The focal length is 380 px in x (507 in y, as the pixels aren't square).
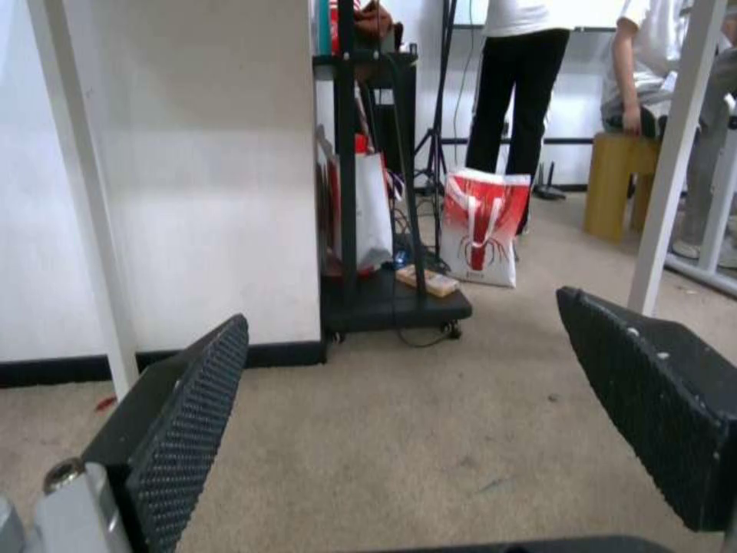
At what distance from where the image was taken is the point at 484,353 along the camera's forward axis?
0.974m

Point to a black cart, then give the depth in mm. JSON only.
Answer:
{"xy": [348, 231], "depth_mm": 973}

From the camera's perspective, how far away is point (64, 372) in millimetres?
845

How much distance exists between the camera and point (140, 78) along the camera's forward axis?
72.4cm

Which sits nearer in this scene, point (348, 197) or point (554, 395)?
point (554, 395)

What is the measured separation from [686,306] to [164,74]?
1567 mm

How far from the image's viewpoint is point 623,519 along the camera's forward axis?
0.564m

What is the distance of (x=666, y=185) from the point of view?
823mm

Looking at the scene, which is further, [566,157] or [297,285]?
[566,157]

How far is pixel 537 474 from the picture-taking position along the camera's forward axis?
648 millimetres

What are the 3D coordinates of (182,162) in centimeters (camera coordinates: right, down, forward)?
(-39.7, -19.0, 77.1)

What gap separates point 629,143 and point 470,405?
1.523 metres

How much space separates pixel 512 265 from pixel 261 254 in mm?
884

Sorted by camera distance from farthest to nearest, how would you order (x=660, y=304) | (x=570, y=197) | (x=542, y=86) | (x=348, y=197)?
(x=570, y=197) > (x=542, y=86) > (x=660, y=304) > (x=348, y=197)

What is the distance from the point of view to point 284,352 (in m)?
0.903

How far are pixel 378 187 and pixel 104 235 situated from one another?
0.665 metres

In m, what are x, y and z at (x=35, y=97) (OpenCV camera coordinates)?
(-0.653, -0.271, 0.710)

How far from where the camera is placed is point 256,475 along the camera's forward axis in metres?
0.647
